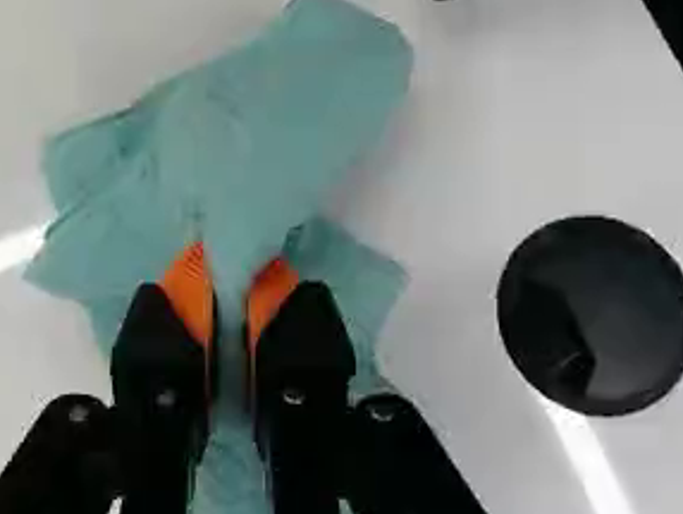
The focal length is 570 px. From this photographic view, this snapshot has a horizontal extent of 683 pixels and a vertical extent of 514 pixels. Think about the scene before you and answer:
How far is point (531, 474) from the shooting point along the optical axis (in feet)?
0.958

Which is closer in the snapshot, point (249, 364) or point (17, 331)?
point (249, 364)

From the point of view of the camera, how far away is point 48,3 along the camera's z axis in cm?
25.6

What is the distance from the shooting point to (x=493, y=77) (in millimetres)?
293

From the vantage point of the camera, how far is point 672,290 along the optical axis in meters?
0.303

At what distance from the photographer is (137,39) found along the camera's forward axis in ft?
0.865

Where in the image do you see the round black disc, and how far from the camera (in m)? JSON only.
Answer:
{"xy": [598, 314], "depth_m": 0.297}

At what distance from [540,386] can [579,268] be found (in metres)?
0.057

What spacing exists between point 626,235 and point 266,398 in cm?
22.6

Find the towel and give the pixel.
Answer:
(263, 111)

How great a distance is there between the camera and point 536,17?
29.7 centimetres

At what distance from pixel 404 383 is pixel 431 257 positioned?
0.059 metres

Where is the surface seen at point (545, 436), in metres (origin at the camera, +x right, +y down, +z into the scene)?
(0.088, 0.078, 0.294)

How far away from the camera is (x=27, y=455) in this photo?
11.1 cm

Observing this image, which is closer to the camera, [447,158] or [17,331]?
[17,331]

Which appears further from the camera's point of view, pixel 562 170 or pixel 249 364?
pixel 562 170

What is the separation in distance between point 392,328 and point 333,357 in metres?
0.150

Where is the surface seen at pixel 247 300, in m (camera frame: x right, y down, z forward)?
(-0.026, 0.012, 0.157)

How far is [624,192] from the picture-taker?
0.302 metres
